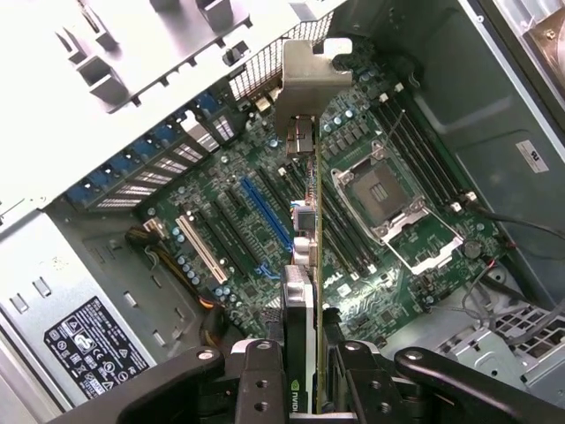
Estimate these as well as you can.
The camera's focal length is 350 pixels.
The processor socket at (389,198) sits 0.392 m from the camera.
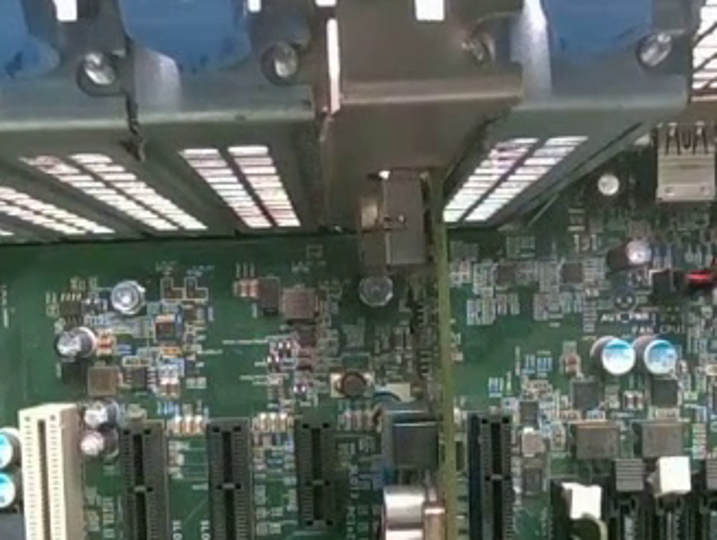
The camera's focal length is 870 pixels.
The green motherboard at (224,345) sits 0.205 m from the camera.
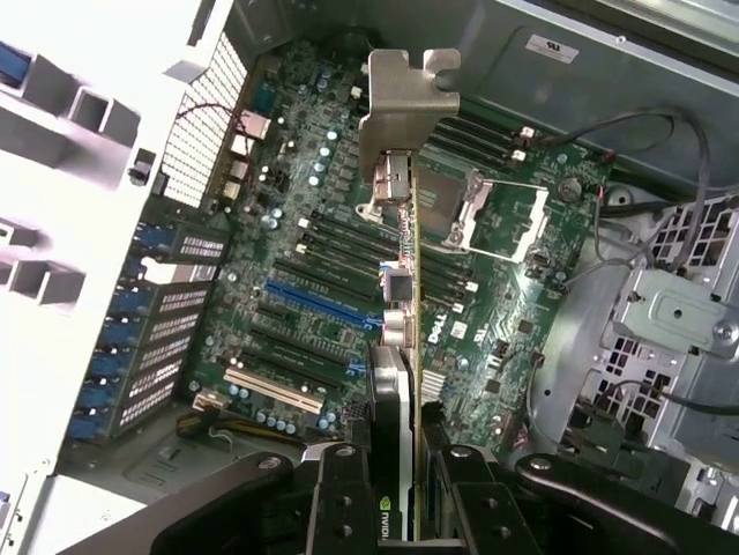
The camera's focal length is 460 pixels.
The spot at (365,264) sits 0.390 m from the camera.
